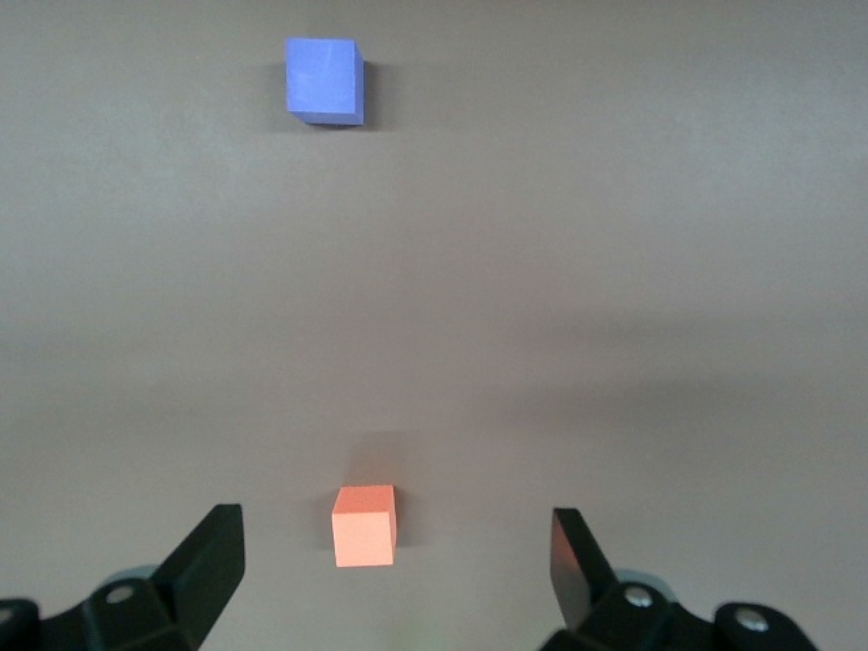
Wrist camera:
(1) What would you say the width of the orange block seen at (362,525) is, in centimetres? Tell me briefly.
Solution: roughly 6.6 cm
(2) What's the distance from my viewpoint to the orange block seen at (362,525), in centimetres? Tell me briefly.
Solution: The depth is 54.4 cm.
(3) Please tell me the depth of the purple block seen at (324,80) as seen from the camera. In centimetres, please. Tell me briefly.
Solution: About 45.0 cm from the camera.
